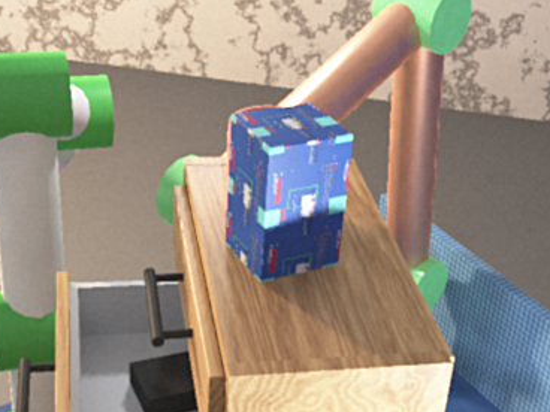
| sensor-to-spot at (354,191) distance (mm) | 999 |
| closer one (the box at (286,190), the spot at (390,194)) | box at (286,190) |
| depth to the spot at (239,190) (mm) | 852 |
